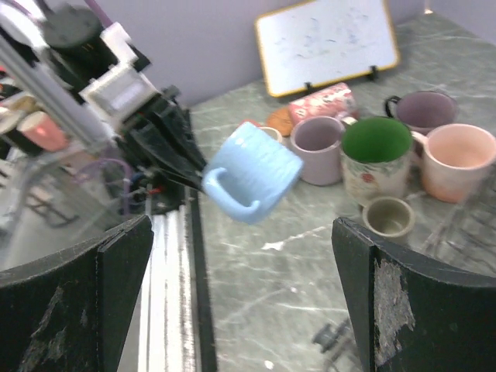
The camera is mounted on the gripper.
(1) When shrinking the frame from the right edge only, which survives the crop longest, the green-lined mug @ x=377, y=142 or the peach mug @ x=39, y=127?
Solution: the peach mug
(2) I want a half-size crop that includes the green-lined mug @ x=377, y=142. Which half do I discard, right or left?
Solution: left
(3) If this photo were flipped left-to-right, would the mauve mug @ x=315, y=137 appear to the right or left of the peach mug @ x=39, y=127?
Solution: left
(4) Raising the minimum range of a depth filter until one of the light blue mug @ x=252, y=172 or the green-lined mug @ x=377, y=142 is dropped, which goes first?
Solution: the light blue mug
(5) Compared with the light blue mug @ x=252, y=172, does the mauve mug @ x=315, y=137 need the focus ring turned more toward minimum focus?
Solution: no
